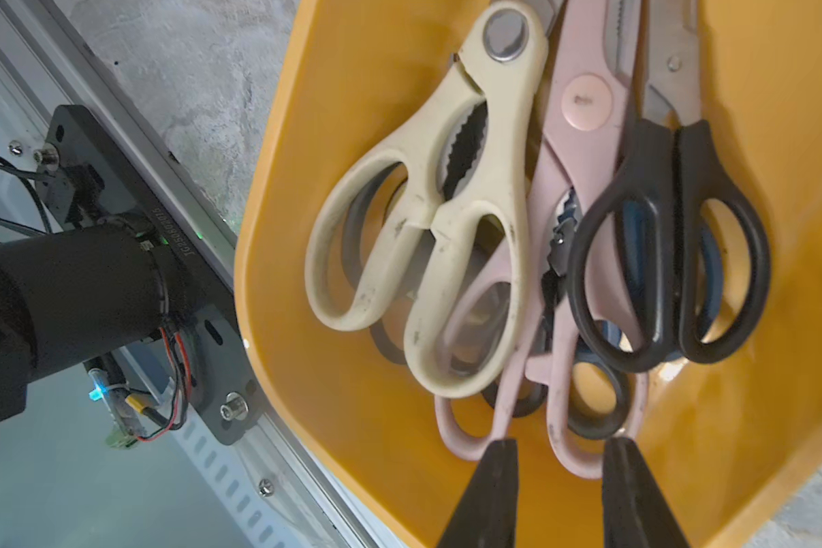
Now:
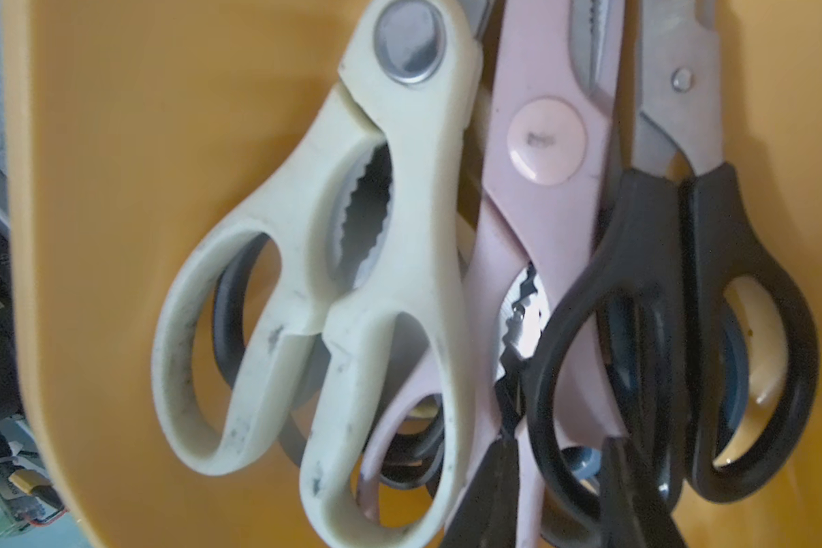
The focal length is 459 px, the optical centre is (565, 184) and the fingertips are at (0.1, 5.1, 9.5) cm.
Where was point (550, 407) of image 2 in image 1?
[583, 275]
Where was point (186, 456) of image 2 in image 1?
[324, 318]
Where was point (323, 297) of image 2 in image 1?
[434, 201]
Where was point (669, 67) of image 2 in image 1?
[666, 55]
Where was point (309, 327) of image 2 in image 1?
[423, 221]
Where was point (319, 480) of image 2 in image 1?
[418, 332]
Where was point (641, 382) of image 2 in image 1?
[646, 277]
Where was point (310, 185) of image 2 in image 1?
[433, 125]
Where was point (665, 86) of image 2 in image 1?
[663, 67]
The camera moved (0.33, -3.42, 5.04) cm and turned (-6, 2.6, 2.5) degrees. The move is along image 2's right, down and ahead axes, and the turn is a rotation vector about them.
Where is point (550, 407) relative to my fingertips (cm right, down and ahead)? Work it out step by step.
In image 1: (583, 275)
Lens distortion: small
With the camera's turn undone = (583, 275) rotated by (6, -2.6, -2.5) degrees = (565, 225)
Parallax in y = 225 − 407 = -182 px
Pixels from centre = 225 − 184 = 41 px
Depth = (focal length × move down − pixels from centre × move ahead) / parallax = (459 × (-3.42) − 41 × 5.04) / (-182) = (-1569.78 − 206.64) / (-182) = -1776.42 / (-182) = 9.8 cm
Right of the camera ≈ -0.3 cm
Down from the camera ≈ 4.4 cm
From the fingertips = (right, down, depth) − fingertips = (-0.3, 4.4, 9.8) − (0.1, 5.1, 9.5) = (-0.4, -0.7, 0.3) cm
Is that point where the fingertips would close? maybe
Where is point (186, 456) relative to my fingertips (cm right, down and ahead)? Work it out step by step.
In image 1: (324, 318)
Lens distortion: small
With the camera's turn undone = (324, 318) rotated by (6, -2.6, -2.5) degrees = (309, 281)
Parallax in y = 281 − 456 = -175 px
Pixels from centre = 281 − 184 = 97 px
Depth = (focal length × move down − pixels from centre × move ahead) / parallax = (459 × (-3.42) − 97 × 5.04) / (-175) = (-1569.78 − 488.88) / (-175) = -2058.66 / (-175) = 11.8 cm
Right of the camera ≈ -9.8 cm
Down from the camera ≈ 6.5 cm
From the fingertips = (right, down, depth) − fingertips = (-9.8, 6.5, 11.8) − (0.1, 5.1, 9.5) = (-9.9, 1.4, 2.3) cm
Is that point where the fingertips would close? no
